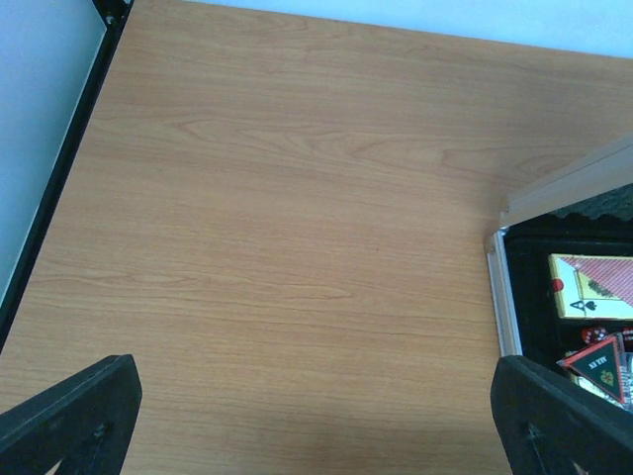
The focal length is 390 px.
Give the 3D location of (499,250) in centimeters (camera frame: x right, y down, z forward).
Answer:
(19.1, 1.2, 39.2)

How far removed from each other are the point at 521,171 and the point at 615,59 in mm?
250

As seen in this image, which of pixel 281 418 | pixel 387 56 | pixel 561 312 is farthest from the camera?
pixel 387 56

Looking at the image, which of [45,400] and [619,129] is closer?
[45,400]

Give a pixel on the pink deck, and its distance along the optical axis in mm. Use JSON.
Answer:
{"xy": [593, 288], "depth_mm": 383}

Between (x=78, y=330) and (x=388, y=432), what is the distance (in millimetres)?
306

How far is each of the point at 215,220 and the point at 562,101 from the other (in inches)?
18.35

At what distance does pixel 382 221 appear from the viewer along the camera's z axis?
42.3 cm

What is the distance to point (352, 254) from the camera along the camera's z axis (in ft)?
1.34

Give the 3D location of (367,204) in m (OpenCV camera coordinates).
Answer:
(0.061, -0.039, 0.429)

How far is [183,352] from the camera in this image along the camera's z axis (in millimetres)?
364

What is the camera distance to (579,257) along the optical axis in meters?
0.39

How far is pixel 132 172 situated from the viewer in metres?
0.42

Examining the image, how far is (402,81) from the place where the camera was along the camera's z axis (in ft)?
1.62

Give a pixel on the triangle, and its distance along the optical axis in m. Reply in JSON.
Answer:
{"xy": [598, 361], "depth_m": 0.356}

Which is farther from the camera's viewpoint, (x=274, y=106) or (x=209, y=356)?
(x=274, y=106)

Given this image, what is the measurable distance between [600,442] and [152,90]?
51.5 centimetres

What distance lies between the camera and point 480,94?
494mm

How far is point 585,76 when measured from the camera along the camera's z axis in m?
0.52

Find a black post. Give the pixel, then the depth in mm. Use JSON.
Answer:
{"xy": [49, 188], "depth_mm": 439}
